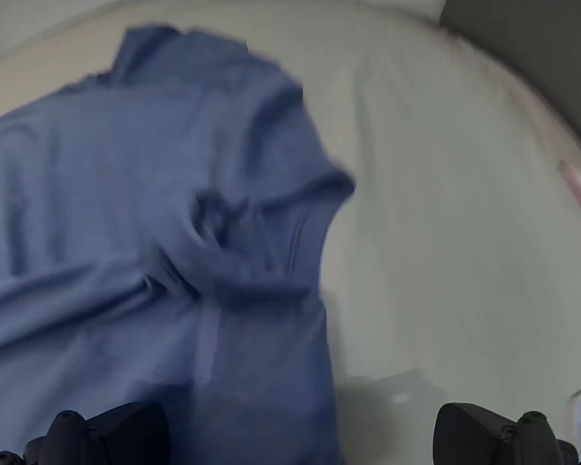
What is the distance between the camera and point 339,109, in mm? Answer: 216 millimeters
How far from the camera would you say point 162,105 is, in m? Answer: 0.192 meters
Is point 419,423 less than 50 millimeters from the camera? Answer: no
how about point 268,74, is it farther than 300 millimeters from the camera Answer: no
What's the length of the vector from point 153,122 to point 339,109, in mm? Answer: 146 millimeters
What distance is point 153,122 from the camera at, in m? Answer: 0.178 meters
